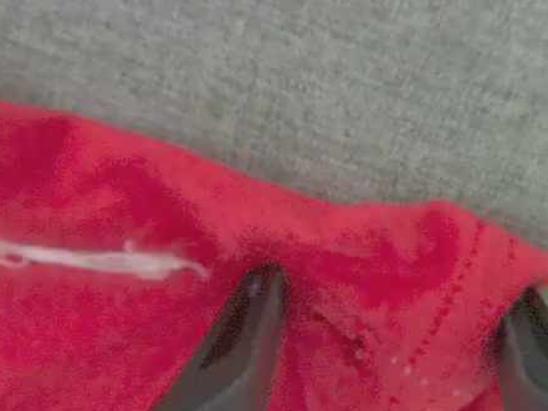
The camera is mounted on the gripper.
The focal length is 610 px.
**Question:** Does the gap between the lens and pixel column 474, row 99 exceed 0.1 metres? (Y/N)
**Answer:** N

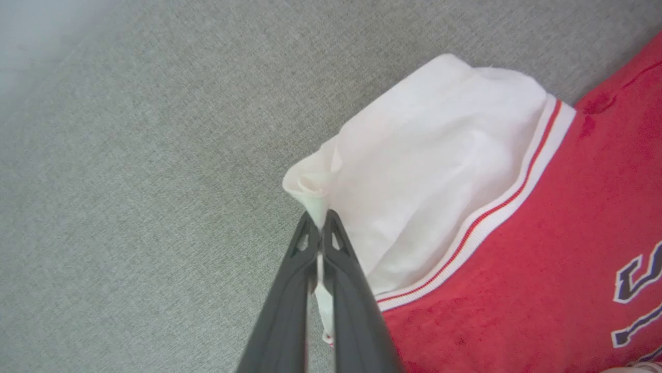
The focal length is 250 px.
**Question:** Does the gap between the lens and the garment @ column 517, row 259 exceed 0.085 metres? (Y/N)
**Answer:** Y

